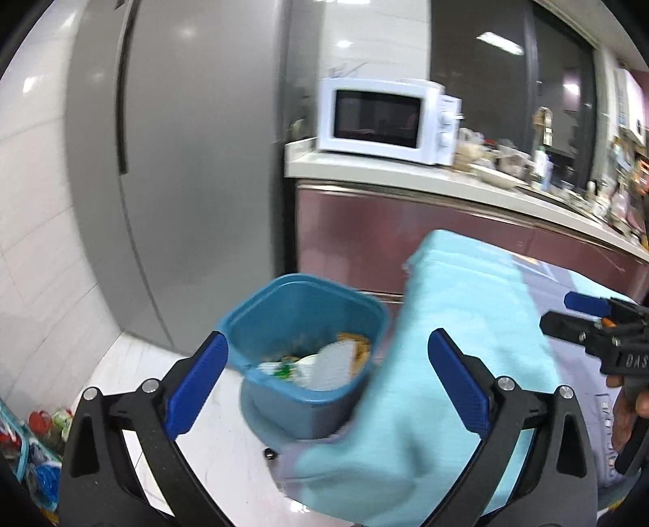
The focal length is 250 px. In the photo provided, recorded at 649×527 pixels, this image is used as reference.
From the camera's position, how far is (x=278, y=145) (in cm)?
54.2

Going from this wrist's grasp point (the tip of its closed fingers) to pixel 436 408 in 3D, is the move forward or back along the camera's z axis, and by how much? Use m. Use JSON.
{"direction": "forward", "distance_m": 0.034}

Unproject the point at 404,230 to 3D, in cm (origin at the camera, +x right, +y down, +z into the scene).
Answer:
(20.6, -8.7, 64.8)

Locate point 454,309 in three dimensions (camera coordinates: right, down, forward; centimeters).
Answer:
(15.4, 5.6, 27.1)

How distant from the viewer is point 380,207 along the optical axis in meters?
0.62

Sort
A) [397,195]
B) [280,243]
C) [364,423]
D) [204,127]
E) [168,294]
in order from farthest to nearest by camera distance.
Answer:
[168,294]
[280,243]
[397,195]
[204,127]
[364,423]

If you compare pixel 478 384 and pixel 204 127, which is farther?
pixel 204 127

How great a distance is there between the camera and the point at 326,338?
1.447ft

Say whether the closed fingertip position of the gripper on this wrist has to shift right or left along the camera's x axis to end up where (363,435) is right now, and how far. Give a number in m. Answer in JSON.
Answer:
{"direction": "right", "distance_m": 0.027}

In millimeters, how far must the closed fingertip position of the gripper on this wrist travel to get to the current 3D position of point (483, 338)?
206

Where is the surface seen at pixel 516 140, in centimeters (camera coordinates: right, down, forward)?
(109.4, -71.2, 100.2)

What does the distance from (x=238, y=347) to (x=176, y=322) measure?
702 mm

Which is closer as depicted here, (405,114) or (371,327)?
(371,327)

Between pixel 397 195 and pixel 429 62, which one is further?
pixel 429 62

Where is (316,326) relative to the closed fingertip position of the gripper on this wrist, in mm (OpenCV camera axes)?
(-19, 80, 310)

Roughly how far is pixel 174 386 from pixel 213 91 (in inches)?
24.14

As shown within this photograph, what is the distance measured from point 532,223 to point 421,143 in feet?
1.43

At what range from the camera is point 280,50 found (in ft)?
1.36

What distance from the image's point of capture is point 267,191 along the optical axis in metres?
0.56

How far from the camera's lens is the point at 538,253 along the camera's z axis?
2.005 ft

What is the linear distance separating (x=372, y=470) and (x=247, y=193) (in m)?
0.58

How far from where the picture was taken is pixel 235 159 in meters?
0.52

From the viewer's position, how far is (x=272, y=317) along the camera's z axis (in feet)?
1.31

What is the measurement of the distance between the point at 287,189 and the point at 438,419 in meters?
0.61

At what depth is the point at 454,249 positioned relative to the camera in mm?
409

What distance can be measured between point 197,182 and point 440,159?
74.6 cm

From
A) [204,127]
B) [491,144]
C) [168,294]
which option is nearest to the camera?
[204,127]
